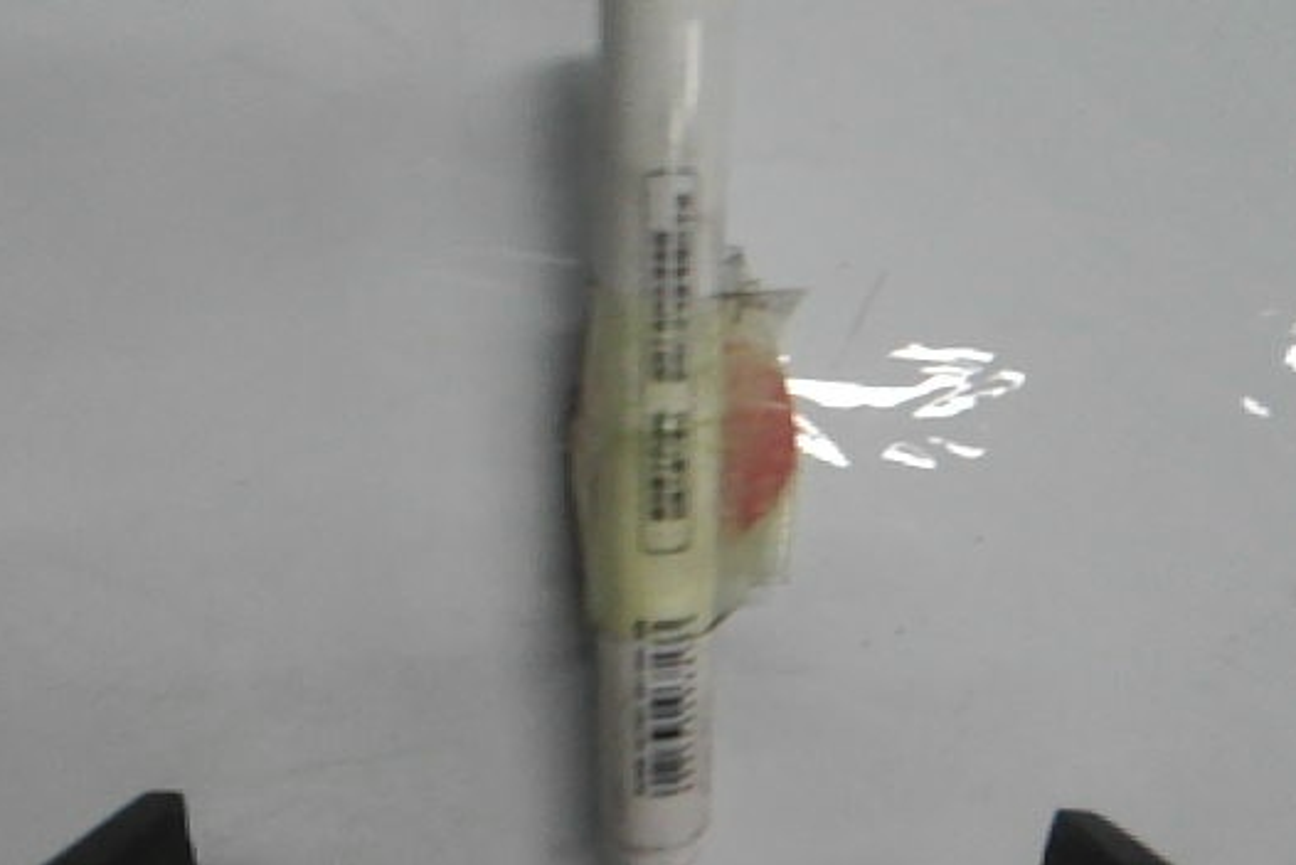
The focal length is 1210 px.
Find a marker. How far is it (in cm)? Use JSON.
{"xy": [681, 417], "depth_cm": 14.6}
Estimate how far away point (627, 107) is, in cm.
14.1
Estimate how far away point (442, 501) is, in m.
0.169
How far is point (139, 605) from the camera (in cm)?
16.7
